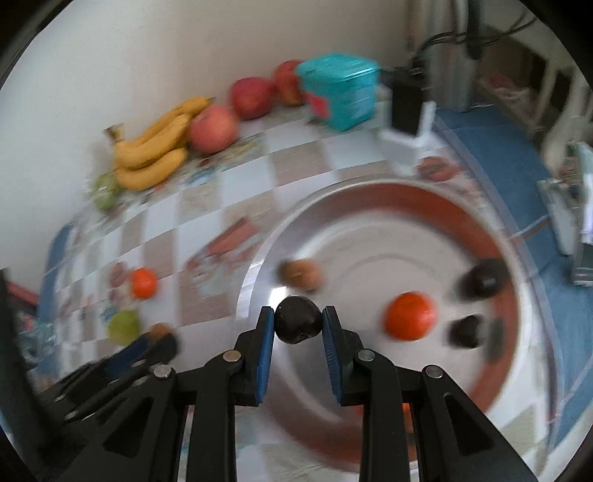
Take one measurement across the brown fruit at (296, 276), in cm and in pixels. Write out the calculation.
Real size ≈ 3.8 cm
Opposite edges: (277, 278), (322, 274)
Size in pixels = √((322 - 277)² + (278 - 274)²) = 45 px
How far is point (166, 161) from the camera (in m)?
0.287
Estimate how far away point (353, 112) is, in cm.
23.1
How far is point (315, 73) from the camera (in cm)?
19.4
